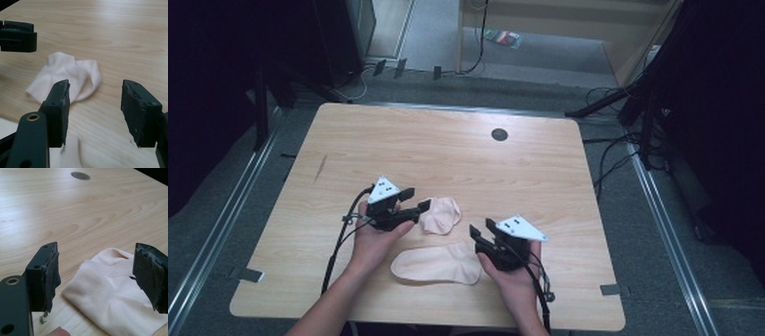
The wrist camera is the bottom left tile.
By what amount is pixel [117, 188] deeper than pixel [56, 212]?
approx. 125 millimetres
Where along the depth axis is pixel [51, 213], counting from the camera?
approx. 236 millimetres
What's the camera depth reading for the crumpled pale-pink fabric sock @ [108, 294]?
approx. 133 millimetres
How far into the scene is pixel [117, 226], counting from the camera?
approx. 249 millimetres
Tell me how far into the scene pixel [81, 191] sits, measured from the camera.
approx. 313 millimetres
Work out how much farther pixel [13, 179] lies from the camera than pixel [69, 232] does.
approx. 75 millimetres
